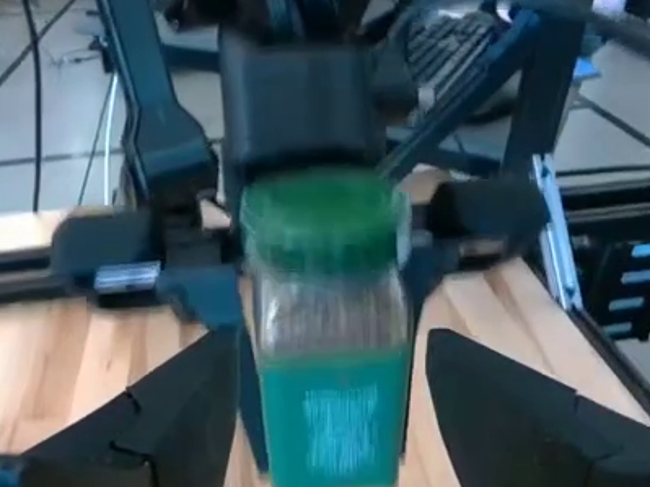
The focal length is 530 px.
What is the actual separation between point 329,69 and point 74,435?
0.125 m

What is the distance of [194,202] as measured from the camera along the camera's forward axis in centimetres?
49.5

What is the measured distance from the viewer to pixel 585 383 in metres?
0.439

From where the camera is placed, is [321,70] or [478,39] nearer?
[321,70]

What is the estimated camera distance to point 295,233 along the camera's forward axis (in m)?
0.130

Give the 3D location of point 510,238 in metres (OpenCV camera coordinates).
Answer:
(0.070, -0.002, 0.205)

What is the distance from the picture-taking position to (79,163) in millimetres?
2546

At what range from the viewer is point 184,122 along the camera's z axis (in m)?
0.466

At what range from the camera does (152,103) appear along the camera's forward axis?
455 millimetres

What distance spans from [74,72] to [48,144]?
45.10 inches

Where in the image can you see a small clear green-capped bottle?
[321,341]

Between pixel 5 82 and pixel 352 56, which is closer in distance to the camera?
pixel 352 56

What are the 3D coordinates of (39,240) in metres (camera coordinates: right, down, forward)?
(-0.330, -0.004, 0.586)

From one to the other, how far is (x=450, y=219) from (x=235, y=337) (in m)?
0.125

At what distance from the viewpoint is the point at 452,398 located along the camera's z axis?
94 millimetres

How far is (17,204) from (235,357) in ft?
8.345

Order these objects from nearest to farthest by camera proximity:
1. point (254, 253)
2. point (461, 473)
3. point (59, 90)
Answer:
point (461, 473)
point (254, 253)
point (59, 90)

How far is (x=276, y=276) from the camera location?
0.135m
